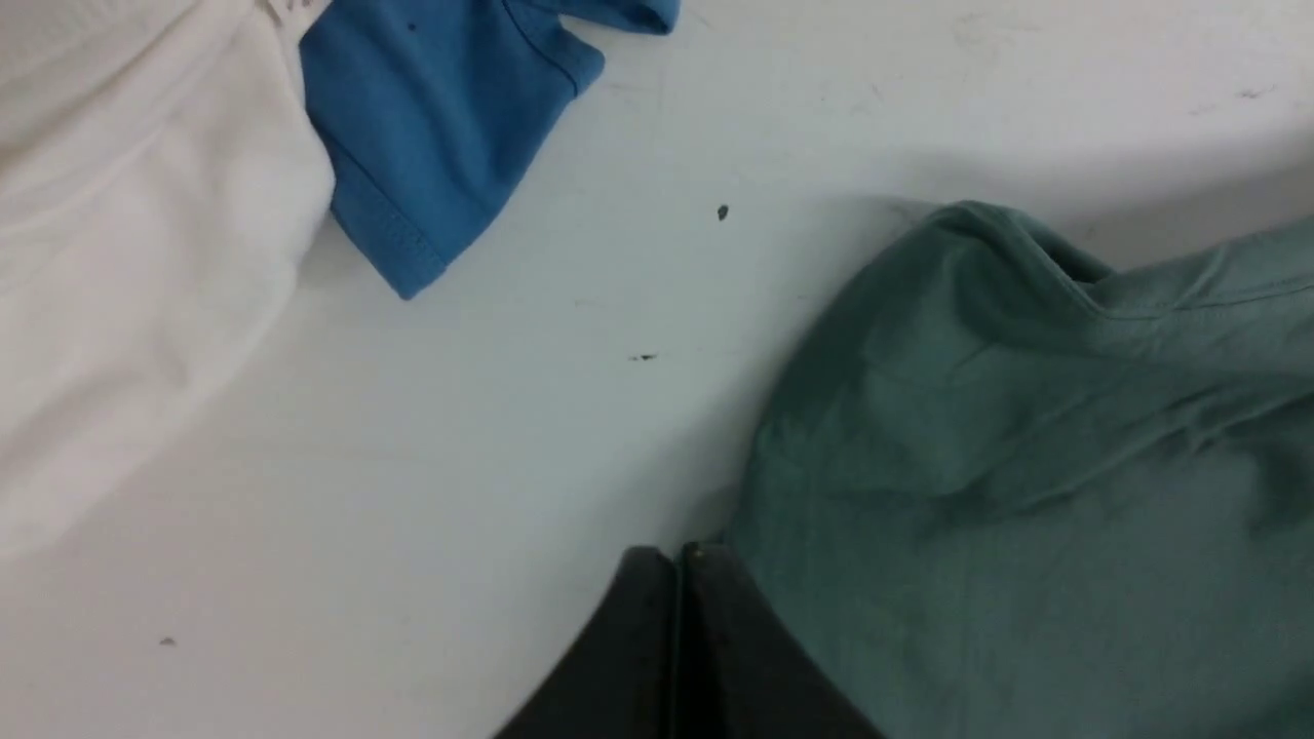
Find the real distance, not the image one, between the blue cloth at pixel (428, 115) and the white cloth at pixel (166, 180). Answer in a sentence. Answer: The estimated distance from the white cloth at pixel (166, 180) to the blue cloth at pixel (428, 115) is 6 centimetres.
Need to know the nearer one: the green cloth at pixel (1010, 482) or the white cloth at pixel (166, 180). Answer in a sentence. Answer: Between the green cloth at pixel (1010, 482) and the white cloth at pixel (166, 180), the lens is nearest to the white cloth.
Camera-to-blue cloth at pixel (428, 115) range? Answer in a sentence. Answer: The camera sees the blue cloth at pixel (428, 115) at a depth of 23 centimetres.
